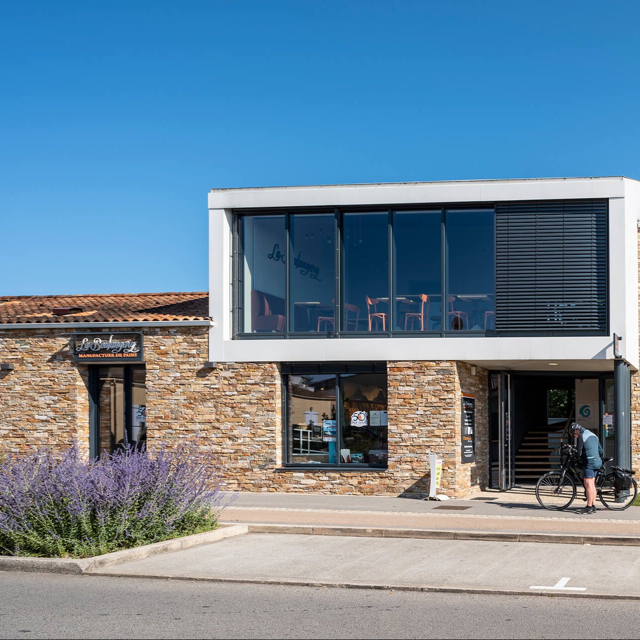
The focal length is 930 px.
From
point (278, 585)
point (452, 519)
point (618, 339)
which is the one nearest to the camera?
point (278, 585)

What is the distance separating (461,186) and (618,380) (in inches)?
199

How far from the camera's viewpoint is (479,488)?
21.3m

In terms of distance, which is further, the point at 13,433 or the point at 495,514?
the point at 13,433

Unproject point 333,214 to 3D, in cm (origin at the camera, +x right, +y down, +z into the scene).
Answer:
(30, -227, 1997)

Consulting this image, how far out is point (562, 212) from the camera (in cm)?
1920

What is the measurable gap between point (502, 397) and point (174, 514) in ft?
37.1

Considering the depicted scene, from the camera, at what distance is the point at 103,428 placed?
21.7 metres

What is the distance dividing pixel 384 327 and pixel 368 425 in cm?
213

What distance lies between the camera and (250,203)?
20.1 meters

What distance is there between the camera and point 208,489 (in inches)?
527

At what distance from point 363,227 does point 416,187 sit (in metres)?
1.44

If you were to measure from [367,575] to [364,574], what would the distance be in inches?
2.7

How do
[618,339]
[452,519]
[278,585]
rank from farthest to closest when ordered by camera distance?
1. [618,339]
2. [452,519]
3. [278,585]

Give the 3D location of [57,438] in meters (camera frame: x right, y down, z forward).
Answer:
(-5.94, 2.69, 20.95)

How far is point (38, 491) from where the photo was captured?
1155cm

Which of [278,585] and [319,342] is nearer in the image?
[278,585]

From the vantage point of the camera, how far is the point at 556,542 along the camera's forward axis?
12969 millimetres

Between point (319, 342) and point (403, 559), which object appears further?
point (319, 342)

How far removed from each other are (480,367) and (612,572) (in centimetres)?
1113

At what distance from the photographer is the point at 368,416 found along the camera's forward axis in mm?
19891

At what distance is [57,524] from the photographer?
11336 mm

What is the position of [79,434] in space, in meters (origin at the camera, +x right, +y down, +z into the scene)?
(-5.45, 2.59, 21.00)
